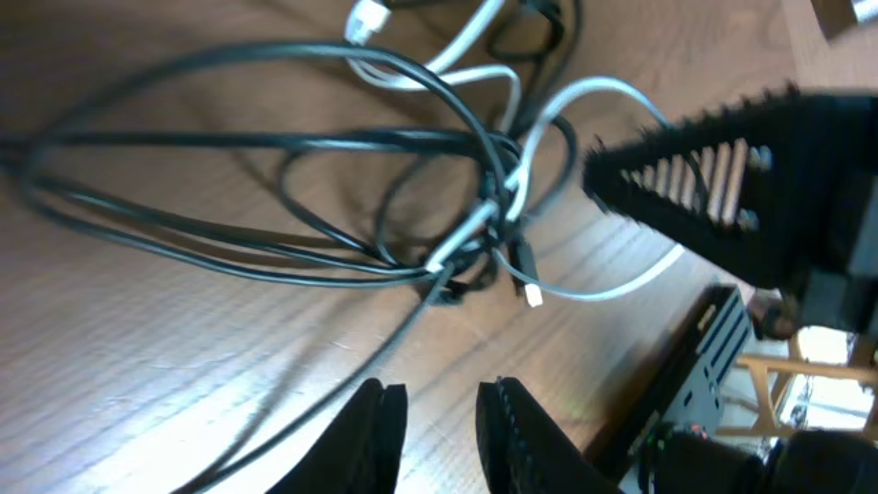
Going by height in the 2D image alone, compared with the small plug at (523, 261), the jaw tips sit lower.
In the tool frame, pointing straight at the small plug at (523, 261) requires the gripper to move down.
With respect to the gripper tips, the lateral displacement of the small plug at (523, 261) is 0.052 metres to the right.
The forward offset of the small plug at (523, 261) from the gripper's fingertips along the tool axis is 0.184 metres.
